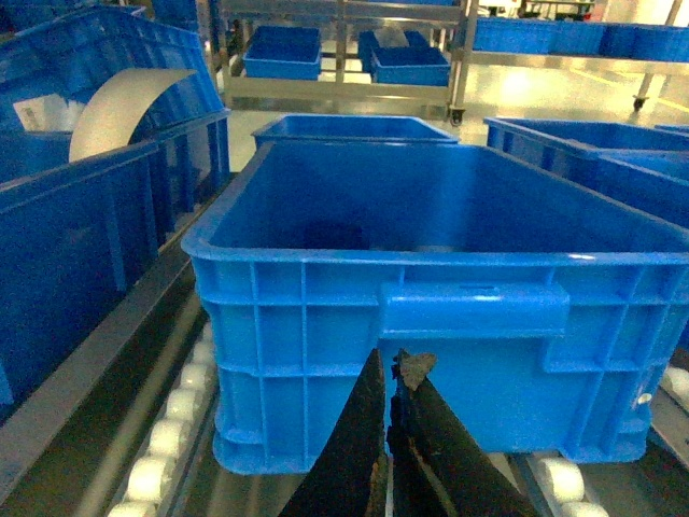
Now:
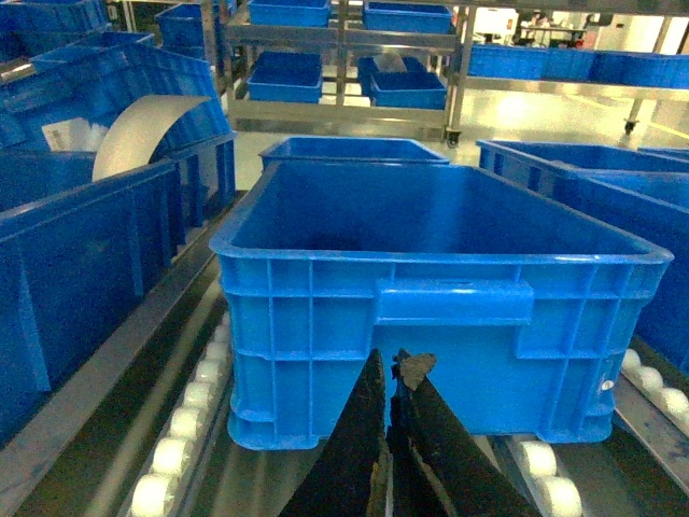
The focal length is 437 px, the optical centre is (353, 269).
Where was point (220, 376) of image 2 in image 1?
[207, 381]
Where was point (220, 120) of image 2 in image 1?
[211, 96]
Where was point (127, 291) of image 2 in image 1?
[107, 285]
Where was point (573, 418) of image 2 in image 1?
[604, 436]
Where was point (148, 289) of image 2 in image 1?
[131, 282]
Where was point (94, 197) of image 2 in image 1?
[61, 183]
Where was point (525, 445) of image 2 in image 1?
[548, 463]
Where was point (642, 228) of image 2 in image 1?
[672, 215]
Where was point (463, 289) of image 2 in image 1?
[486, 295]
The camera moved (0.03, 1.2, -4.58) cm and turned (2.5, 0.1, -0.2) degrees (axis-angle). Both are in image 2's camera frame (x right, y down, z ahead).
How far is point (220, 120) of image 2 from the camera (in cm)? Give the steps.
Match in image 1: (211, 96)
Lens distortion: small
With the camera's turn undone = (211, 96) rotated by (-2.5, -0.1, 0.2) degrees = (213, 117)
Shift in x = 213 − 220 = -7 px, too small to triangulate
Estimated depth ≈ 96.5 cm
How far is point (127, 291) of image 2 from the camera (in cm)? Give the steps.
Match in image 1: (107, 285)
Lens distortion: small
With the camera's turn undone = (107, 285) rotated by (-2.5, -0.1, 0.2) degrees = (105, 303)
Shift in x = 105 − 127 = -22 px
Pixels from centre = 105 − 353 = -248 px
Depth = (focal length × move right − pixels from centre × move ahead) ÷ shift = (437 × 0.03 − (-248) × (-4.58)) ÷ (-22) = (13.11 − 1135.84) ÷ (-22) = -1122.73 ÷ (-22) = 51.0 cm
